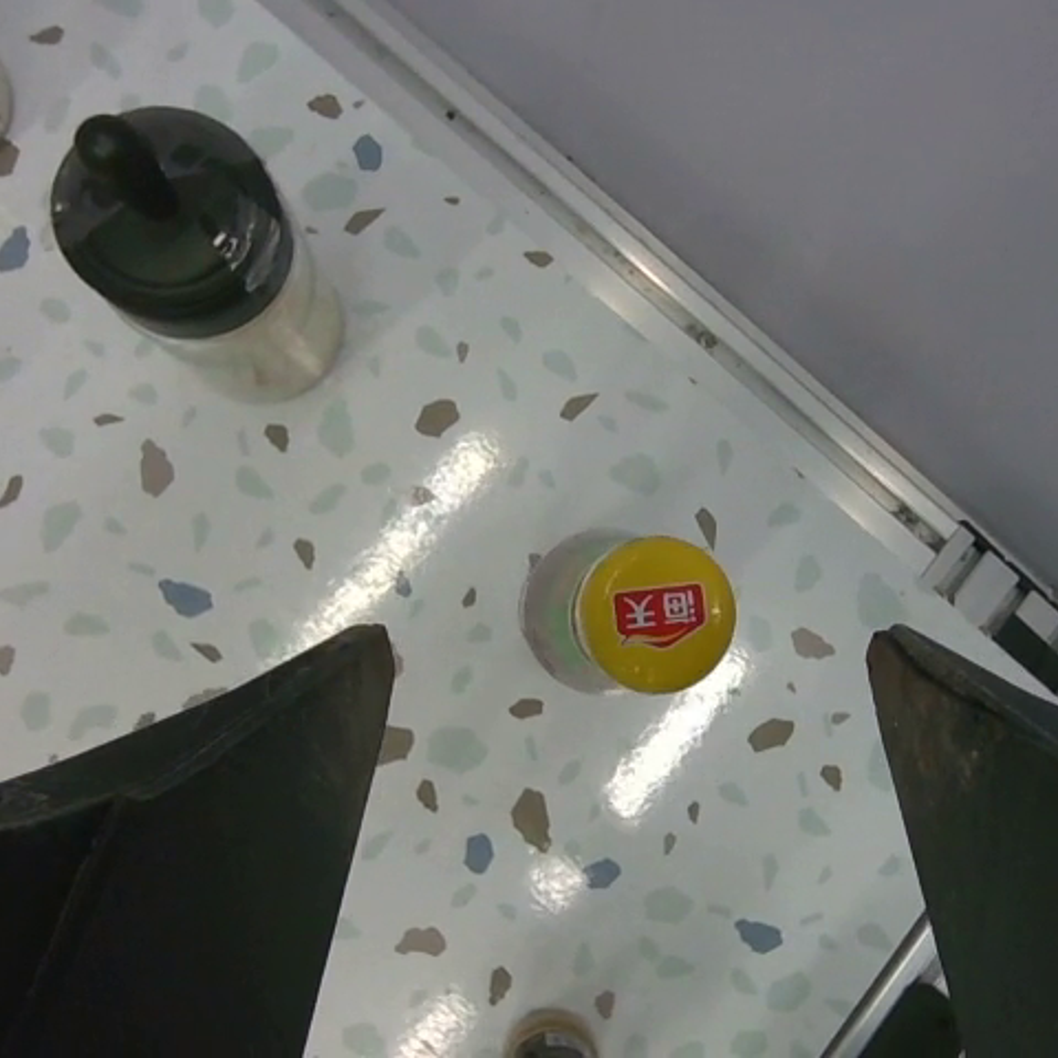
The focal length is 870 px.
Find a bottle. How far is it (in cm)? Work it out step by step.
Pixel: (168, 214)
Edges: (129, 323), (271, 181)
Size in pixels = √((271 - 129)² + (323 - 181)²) = 201 px
Real size ≈ 5.9 cm
Depth = focal length × real size / size in pixels = 870 × 5.9 / 201 = 25.5 cm
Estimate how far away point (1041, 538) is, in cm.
41.5
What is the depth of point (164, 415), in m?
0.35
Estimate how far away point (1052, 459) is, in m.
0.36
